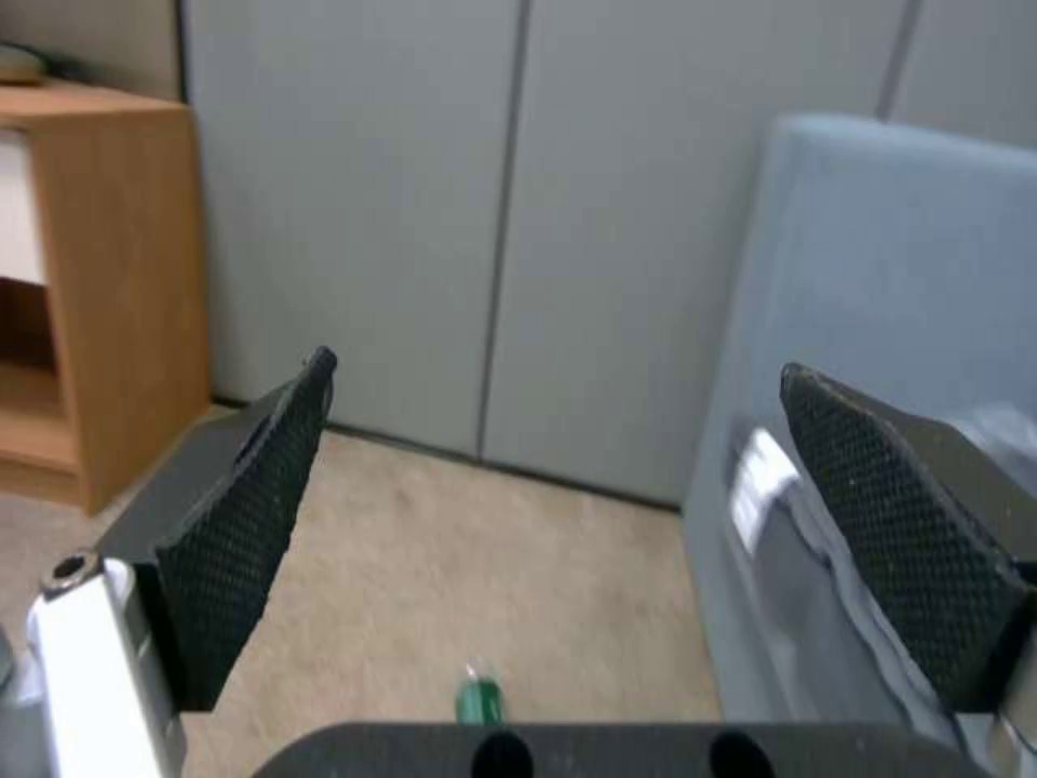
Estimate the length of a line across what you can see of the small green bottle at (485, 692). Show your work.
True size ~ 4.9 cm
Opposite edges: (458, 692), (501, 692)
Apparent size = 501 - 458 = 43 px
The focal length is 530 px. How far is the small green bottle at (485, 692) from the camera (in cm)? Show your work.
Depth = focal length * true size / apparent size = 530 * 4.9 / 43 = 60.4 cm
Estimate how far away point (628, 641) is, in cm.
77.2
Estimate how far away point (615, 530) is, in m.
0.970
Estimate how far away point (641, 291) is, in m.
0.920
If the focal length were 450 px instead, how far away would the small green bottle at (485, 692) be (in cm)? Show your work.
Depth = focal length * true size / apparent size = 450 * 4.9 / 43 = 51.3 cm
